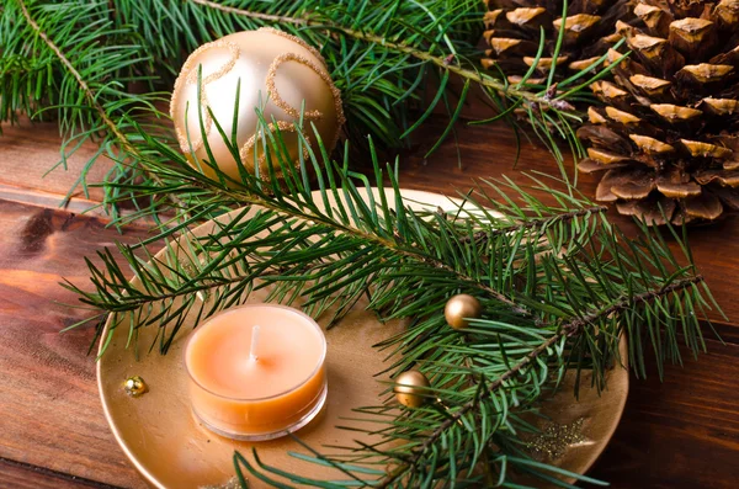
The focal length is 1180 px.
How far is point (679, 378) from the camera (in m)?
0.349
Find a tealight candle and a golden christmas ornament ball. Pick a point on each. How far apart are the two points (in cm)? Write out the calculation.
Tealight candle: at (256, 371), depth ≈ 32.5 cm
Golden christmas ornament ball: at (260, 88), depth ≈ 40.6 cm
Offset in the image plane ≈ 8.9 cm
Depth offset = 40.6 − 32.5 = 8.1 cm
Straight-line distance = √(offset in the image plane² + depth offset²) = √(8.9² + 8.1²) = 12.0 cm
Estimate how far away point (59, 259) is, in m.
0.399
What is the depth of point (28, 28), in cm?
45.8
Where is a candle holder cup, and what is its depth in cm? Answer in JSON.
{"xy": [264, 407], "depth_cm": 31.2}
